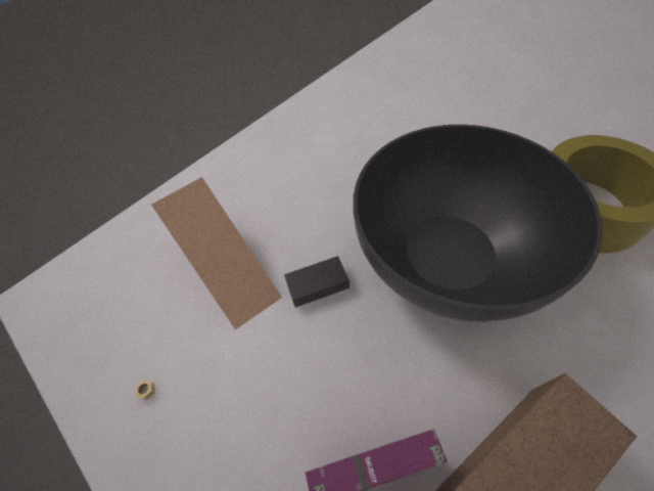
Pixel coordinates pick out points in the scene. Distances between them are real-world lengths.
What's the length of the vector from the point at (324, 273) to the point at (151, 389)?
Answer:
approximately 17 centimeters
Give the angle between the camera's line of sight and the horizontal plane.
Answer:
approximately 56 deg
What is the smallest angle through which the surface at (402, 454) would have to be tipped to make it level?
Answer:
approximately 0 deg
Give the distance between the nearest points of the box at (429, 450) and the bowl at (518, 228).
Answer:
approximately 7 centimeters
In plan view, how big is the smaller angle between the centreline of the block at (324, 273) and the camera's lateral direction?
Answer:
approximately 20 deg
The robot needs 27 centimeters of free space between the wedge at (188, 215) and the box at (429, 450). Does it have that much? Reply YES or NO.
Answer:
NO
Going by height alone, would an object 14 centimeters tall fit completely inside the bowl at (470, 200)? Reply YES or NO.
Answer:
NO
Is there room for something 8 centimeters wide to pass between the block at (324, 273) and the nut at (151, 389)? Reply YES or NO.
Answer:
YES
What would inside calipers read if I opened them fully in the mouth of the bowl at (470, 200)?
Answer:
approximately 18 centimeters
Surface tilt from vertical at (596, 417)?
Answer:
approximately 90 deg
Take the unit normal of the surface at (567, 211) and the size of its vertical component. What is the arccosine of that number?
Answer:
approximately 76 deg
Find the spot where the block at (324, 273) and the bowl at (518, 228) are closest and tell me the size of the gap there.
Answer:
approximately 3 centimeters
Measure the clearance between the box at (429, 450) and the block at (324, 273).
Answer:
approximately 13 centimeters
